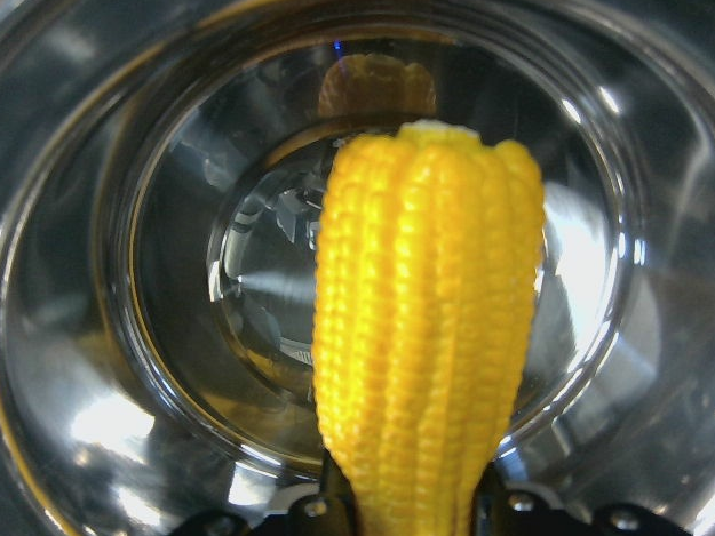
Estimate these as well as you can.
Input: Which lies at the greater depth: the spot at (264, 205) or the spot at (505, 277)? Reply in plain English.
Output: I think the spot at (264, 205).
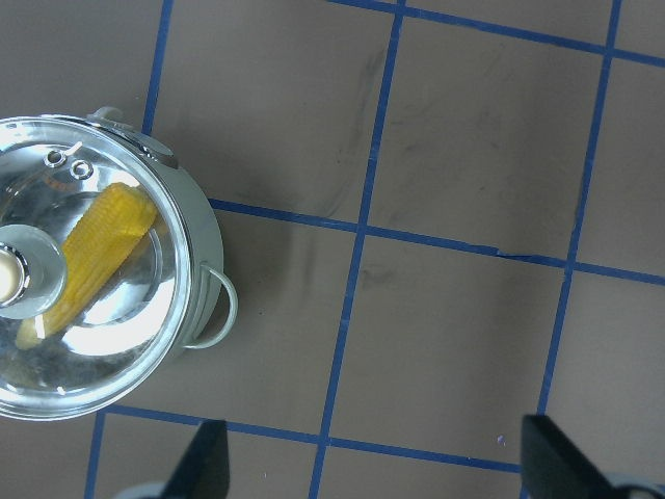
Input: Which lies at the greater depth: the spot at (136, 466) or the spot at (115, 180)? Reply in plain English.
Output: I think the spot at (136, 466).
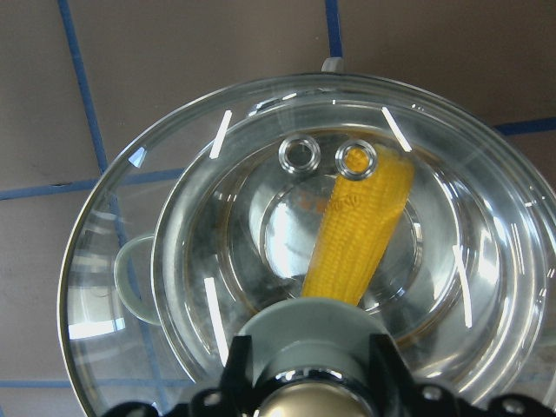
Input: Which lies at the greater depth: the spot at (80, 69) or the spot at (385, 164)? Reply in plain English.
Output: I think the spot at (80, 69).
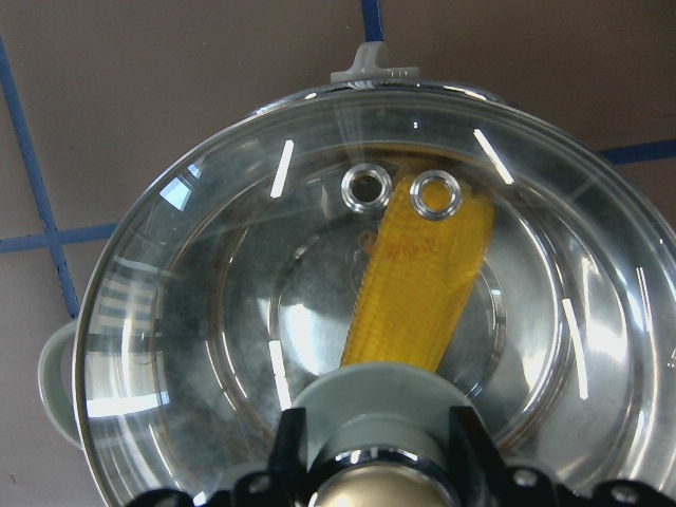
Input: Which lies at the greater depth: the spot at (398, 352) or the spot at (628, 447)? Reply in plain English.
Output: I think the spot at (398, 352).
